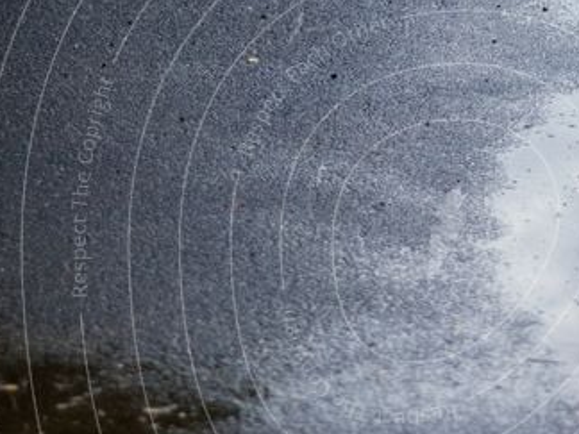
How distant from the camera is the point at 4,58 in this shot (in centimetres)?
490

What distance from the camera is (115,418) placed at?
3.13 m

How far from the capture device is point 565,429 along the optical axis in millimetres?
3015

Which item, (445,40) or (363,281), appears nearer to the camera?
(363,281)

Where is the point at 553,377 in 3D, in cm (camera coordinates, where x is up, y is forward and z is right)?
(-33, 320, 53)

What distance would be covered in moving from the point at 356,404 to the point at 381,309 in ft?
1.30

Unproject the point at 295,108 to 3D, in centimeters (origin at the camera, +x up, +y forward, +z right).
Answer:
(31, 457, 2)

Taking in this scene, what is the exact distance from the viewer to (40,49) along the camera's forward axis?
497 cm

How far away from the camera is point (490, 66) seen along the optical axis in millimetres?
4823

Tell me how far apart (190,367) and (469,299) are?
650 millimetres

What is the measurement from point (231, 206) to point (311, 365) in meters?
0.80

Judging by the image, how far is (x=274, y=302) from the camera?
355 centimetres

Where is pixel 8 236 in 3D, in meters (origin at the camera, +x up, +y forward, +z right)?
(-0.05, 3.87, -0.67)

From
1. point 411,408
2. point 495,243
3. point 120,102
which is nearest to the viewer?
point 411,408

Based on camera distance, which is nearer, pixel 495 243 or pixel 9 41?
pixel 495 243

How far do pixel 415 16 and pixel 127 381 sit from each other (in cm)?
230

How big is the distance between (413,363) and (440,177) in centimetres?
96

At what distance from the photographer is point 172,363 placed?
3.31 meters

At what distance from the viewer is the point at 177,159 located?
4.26 metres

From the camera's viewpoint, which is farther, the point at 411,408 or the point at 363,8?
the point at 363,8

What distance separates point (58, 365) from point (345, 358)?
59cm

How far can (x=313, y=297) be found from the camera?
356cm

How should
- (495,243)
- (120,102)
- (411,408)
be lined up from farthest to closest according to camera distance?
(120,102), (495,243), (411,408)
